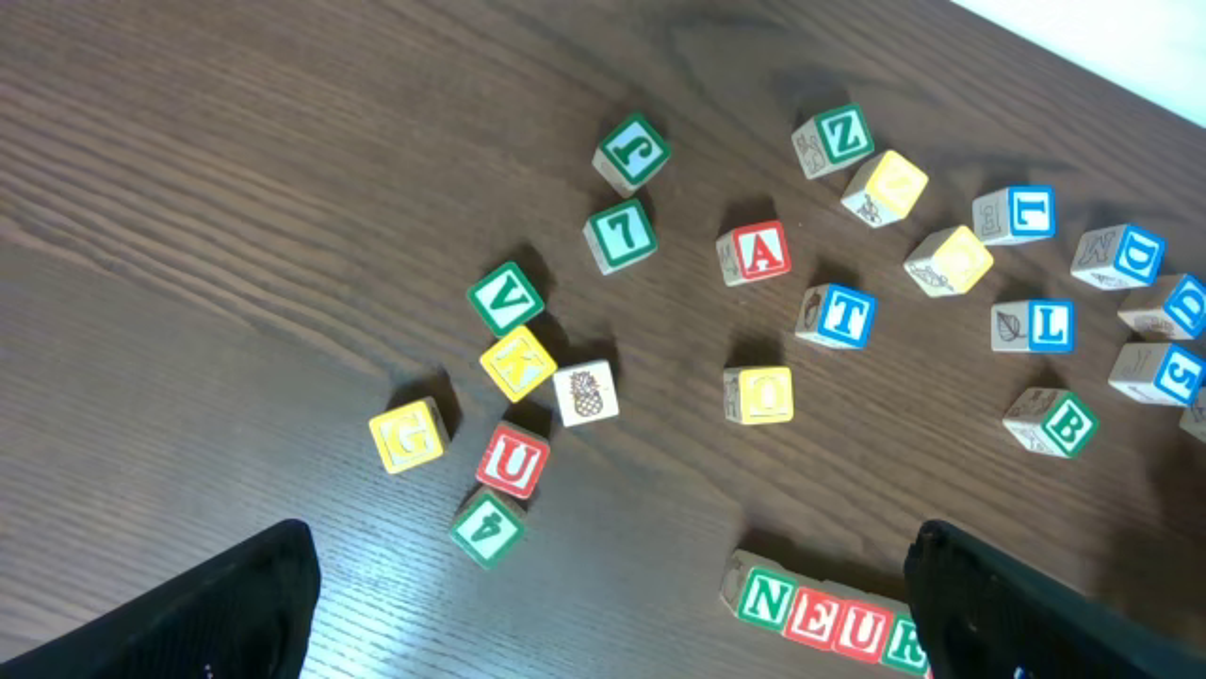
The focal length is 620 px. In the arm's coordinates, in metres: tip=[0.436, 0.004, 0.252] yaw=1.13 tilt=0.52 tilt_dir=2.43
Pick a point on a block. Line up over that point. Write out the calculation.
Block: at (1120, 251)
Where the gripper would land: (536, 420)
Offset right in the picture ≈ 0.348 m
Offset up in the picture ≈ 0.102 m
Picture right, in the arm's axes = (cos(yaw), sin(yaw)) = (cos(1.13), sin(1.13)) = (0.427, 0.904)
Picture up, in the arm's axes = (-sin(yaw), cos(yaw)) = (-0.904, 0.427)
Move = offset right × picture right + offset up × picture up = 0.348 × (0.427, 0.904) + 0.102 × (-0.904, 0.427) = (0.056, 0.358) m
Goal = tip + move = (0.436, 0.004) + (0.056, 0.358) = (0.492, 0.362) m
Distance to move = √(0.056² + 0.358²) = 0.362 m
Lined up before moving (within 0.02 m)? 0.362 ≥ 0.02, so no
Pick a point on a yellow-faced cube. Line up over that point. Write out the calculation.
Yellow-faced cube: at (517, 361)
Where the gripper would land: (536, 420)
Offset right in the picture ≈ -0.011 m
Offset up in the picture ≈ 0.033 m
Picture right, in the arm's axes = (cos(yaw), sin(yaw)) = (cos(1.13), sin(1.13)) = (0.427, 0.904)
Picture up, in the arm's axes = (-sin(yaw), cos(yaw)) = (-0.904, 0.427)
Move = offset right × picture right + offset up × picture up = -0.011 × (0.427, 0.904) + 0.033 × (-0.904, 0.427) = (-0.035, 0.004) m
Goal = tip + move = (0.436, 0.004) + (-0.035, 0.004) = (0.401, 0.008) m
Distance to move = √((-0.035)² + 0.004²) = 0.035 m
Lined up before moving (within 0.02 m)? 0.035 ≥ 0.02, so no
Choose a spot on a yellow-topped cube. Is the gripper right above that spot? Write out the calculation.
Yellow-topped cube: at (890, 182)
Where the gripper would land: (536, 420)
Offset right in the picture ≈ 0.199 m
Offset up in the picture ≈ 0.137 m
Picture right, in the arm's axes = (cos(yaw), sin(yaw)) = (cos(1.13), sin(1.13)) = (0.427, 0.904)
Picture up, in the arm's axes = (-sin(yaw), cos(yaw)) = (-0.904, 0.427)
Move = offset right × picture right + offset up × picture up = 0.199 × (0.427, 0.904) + 0.137 × (-0.904, 0.427) = (-0.039, 0.238) m
Goal = tip + move = (0.436, 0.004) + (-0.039, 0.238) = (0.397, 0.242) m
Distance to move = √((-0.039)² + 0.238²) = 0.241 m
Lined up (within 0.02 m)? 0.241 ≥ 0.02, so no
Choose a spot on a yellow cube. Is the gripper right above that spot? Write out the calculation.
Yellow cube: at (407, 430)
Where the gripper would land: (536, 420)
Offset right in the picture ≈ -0.066 m
Offset up in the picture ≈ -0.003 m
Picture right, in the arm's axes = (cos(yaw), sin(yaw)) = (cos(1.13), sin(1.13)) = (0.427, 0.904)
Picture up, in the arm's axes = (-sin(yaw), cos(yaw)) = (-0.904, 0.427)
Move = offset right × picture right + offset up × picture up = -0.066 × (0.427, 0.904) + (-0.003) × (-0.904, 0.427) = (-0.025, -0.061) m
Goal = tip + move = (0.436, 0.004) + (-0.025, -0.061) = (0.411, -0.057) m
Distance to move = √((-0.025)² + (-0.061)²) = 0.066 m
Lined up (within 0.02 m)? 0.066 ≥ 0.02, so no
